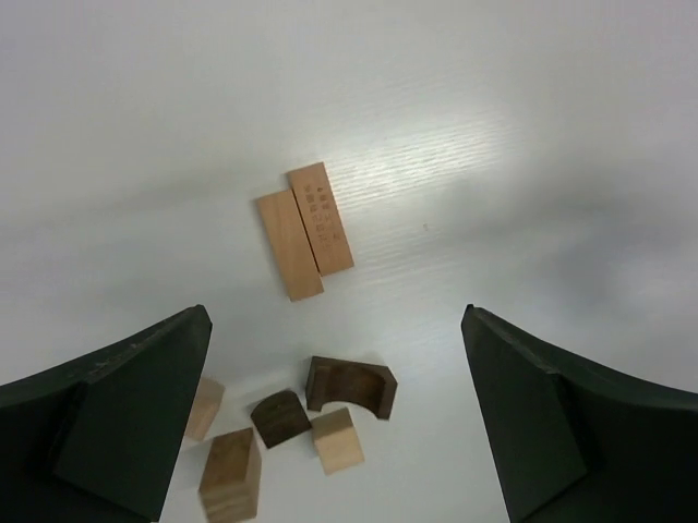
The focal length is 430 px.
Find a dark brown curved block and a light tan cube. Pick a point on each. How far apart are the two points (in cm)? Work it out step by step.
Dark brown curved block: at (366, 386), depth: about 31.1 cm
Light tan cube: at (209, 392), depth: about 29.0 cm
Difference across the image: about 10.8 cm
Depth difference = 31.1 - 29.0 = 2.1 cm
Total distance = sqrt(difference across the image^2 + depth difference^2) = sqrt(10.8^2 + 2.1^2) = 11.0 cm
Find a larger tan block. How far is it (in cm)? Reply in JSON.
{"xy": [229, 490], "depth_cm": 25.9}
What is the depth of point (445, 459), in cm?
34.5
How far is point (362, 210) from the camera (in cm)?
30.2
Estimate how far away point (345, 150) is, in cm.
29.4
